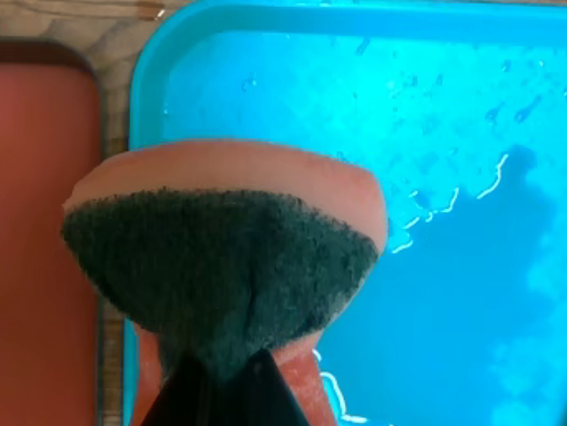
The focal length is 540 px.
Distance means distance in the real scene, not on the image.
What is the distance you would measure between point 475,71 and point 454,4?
0.113 ft

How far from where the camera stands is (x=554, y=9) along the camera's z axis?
25.6cm

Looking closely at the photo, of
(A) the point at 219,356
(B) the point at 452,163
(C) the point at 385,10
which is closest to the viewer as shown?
(A) the point at 219,356

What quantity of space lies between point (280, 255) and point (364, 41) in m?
0.196

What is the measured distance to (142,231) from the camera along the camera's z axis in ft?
0.282

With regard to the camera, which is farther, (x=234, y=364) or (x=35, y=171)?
(x=35, y=171)

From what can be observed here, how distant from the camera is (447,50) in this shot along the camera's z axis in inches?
10.32

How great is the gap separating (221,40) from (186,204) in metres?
0.184

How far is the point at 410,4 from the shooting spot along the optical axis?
248 mm

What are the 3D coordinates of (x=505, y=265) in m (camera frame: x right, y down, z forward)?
(0.111, 0.026, 0.285)

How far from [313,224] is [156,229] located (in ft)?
0.085

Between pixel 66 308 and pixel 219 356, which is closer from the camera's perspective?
pixel 219 356

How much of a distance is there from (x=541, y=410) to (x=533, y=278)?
2.85 inches

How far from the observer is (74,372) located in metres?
0.270

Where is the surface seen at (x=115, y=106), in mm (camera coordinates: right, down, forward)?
(-81, -52, 249)

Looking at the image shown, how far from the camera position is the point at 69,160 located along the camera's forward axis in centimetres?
25.0

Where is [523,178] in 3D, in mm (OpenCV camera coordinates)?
(118, -18, 278)

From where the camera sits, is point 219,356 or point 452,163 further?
point 452,163

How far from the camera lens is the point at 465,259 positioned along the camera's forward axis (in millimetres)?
282

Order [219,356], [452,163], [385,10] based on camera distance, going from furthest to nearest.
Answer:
[452,163] > [385,10] > [219,356]

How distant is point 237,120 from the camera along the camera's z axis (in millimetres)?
257

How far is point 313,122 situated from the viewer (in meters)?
0.261

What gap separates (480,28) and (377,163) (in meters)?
0.079
